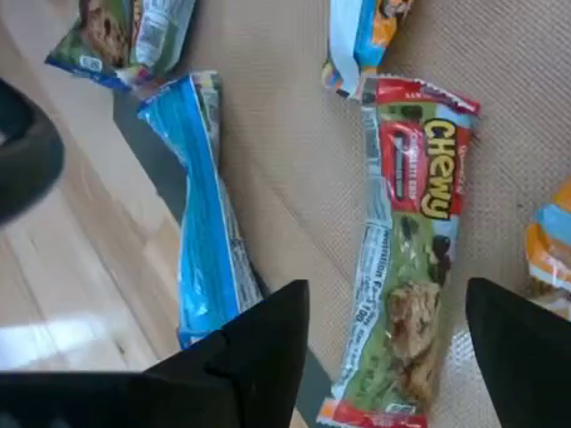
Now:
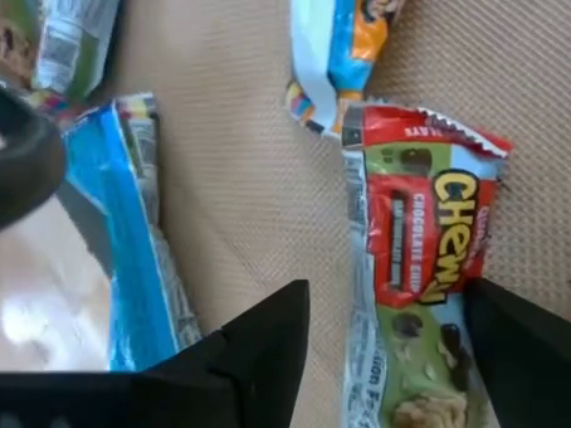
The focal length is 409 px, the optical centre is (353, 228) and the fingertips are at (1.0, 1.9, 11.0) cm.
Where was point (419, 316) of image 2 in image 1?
[417, 220]
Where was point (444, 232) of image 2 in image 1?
[433, 159]
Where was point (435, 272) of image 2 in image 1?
[428, 188]
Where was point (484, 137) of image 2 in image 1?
[460, 98]
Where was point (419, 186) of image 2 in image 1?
[414, 129]
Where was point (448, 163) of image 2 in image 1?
[434, 114]
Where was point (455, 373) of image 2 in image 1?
[434, 268]
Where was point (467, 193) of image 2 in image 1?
[448, 134]
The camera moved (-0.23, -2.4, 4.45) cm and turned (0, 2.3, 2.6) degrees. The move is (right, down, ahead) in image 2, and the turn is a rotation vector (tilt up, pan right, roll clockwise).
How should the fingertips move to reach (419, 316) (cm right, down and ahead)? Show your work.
Match in image 1: (417, 220)
Lens distortion: small
Without the rotation = (417, 220) rotated by (0, -2.3, -2.6) degrees = (400, 218)
Shift in y = 218 - 316 = -98 px
Pixels from centre = 218 - 228 = -10 px
Depth = (focal length * move down - pixels from centre * move ahead) / shift = (409 * (-2.4) - (-10) * 4.45) / (-98) = (-981.6 - (-44.5)) / (-98) = -937.1 / (-98) = 9.6 cm
Right of the camera = (x - centre x) * depth / focal length = (419 - 353) * 9.6 / 409 = 1.5 cm
Down from the camera = (y - centre y) * depth / focal length = (316 - 228) * 9.6 / 409 = 2.1 cm
Offset = (right, down, depth) - fingertips = (1.5, 2.1, 9.6) - (1.0, 1.9, 11.0) = (0.5, 0.2, -1.4) cm
Between the fingers? yes
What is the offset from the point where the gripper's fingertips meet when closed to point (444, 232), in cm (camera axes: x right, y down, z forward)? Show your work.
Match in image 1: (433, 159)
Lens distortion: small
Without the rotation = (433, 159) rotated by (0, -2.3, -2.6) degrees = (413, 156)
Shift in y = 156 - 232 = -76 px
Pixels from centre = 156 - 228 = -72 px
Depth = (focal length * move down - pixels from centre * move ahead) / shift = (409 * (-2.4) - (-72) * 4.45) / (-76) = (-981.6 - (-320.4)) / (-76) = -661.2 / (-76) = 8.7 cm
Right of the camera = (x - centre x) * depth / focal length = (444 - 353) * 8.7 / 409 = 1.9 cm
Down from the camera = (y - centre y) * depth / focal length = (232 - 228) * 8.7 / 409 = 0.1 cm
Offset = (right, down, depth) - fingertips = (1.9, 0.1, 8.7) - (1.0, 1.9, 11.0) = (0.9, -1.8, -2.3) cm
Between the fingers? no
